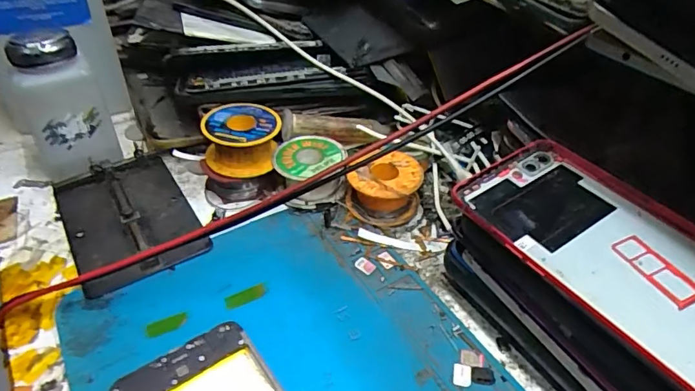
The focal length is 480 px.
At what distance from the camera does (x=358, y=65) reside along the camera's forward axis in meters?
0.393

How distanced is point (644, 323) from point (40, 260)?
34.0 cm

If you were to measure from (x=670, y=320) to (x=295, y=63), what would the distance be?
31.6 cm

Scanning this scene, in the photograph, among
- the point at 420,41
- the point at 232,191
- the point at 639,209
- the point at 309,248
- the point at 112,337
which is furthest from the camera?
the point at 420,41

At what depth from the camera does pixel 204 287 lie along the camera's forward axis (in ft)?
0.975

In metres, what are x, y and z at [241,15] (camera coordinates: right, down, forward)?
(-0.092, -0.157, 0.419)

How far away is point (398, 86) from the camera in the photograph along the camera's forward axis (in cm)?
39.3

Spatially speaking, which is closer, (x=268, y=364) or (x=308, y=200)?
(x=268, y=364)

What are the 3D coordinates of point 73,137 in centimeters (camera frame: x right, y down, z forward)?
(-20.0, -4.2, 35.1)

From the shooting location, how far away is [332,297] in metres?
0.293

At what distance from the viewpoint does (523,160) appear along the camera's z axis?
10.60 inches

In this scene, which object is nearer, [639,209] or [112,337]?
[639,209]

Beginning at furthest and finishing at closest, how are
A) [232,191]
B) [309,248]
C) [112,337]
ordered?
[232,191] > [309,248] > [112,337]

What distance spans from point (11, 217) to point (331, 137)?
23.5cm

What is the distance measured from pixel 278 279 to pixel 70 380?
0.121 metres

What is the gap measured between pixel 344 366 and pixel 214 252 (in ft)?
0.389

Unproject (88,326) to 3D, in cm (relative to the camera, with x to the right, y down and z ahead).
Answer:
(-14.7, 7.4, 27.3)

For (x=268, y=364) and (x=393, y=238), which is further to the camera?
(x=393, y=238)

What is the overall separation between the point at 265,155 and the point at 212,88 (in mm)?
80

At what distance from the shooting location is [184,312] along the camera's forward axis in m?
0.281

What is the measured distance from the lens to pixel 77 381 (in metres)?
0.249

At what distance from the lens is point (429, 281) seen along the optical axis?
0.307 meters

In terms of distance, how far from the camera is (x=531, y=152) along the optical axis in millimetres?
272
